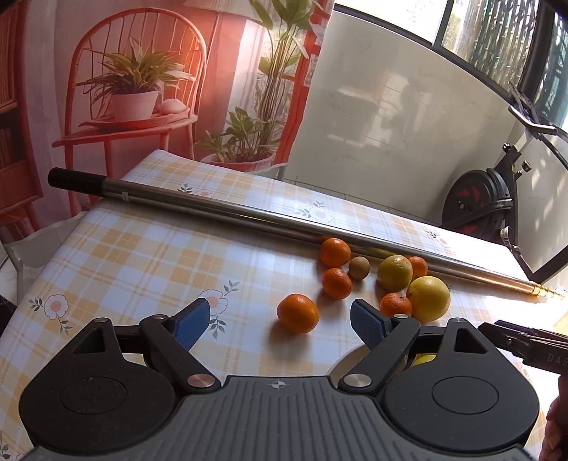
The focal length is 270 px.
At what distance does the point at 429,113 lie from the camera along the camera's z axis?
1147mm

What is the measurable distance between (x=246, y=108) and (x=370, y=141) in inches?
29.49

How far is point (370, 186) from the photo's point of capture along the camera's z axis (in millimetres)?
1472

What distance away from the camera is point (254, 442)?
0.039 metres

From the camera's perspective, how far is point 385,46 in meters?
0.957

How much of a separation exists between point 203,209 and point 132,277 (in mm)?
126

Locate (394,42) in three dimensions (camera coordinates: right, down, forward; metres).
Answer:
(0.563, -0.962, 0.933)

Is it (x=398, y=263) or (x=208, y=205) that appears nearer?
(x=398, y=263)

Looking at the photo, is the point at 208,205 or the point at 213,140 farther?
the point at 213,140

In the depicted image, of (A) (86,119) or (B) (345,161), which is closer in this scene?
(A) (86,119)

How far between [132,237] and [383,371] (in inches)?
11.96

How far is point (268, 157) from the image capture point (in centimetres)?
108.1

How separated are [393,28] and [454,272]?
1.318 meters

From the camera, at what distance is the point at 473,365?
5.2cm

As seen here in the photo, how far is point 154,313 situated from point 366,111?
133.8 cm

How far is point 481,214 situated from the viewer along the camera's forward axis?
1.006 metres

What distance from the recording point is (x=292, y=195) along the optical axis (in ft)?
1.442

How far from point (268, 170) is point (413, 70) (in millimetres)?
924

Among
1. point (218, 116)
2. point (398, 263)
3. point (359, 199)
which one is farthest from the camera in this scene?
point (359, 199)

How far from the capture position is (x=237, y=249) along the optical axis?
31.4cm

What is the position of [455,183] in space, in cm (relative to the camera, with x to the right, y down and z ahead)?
(102.4, -32.3, 126.5)

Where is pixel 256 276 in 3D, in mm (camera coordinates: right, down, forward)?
(-25, 41, 289)

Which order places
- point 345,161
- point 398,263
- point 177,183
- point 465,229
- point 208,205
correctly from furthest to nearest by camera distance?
point 345,161 > point 465,229 > point 177,183 > point 208,205 > point 398,263
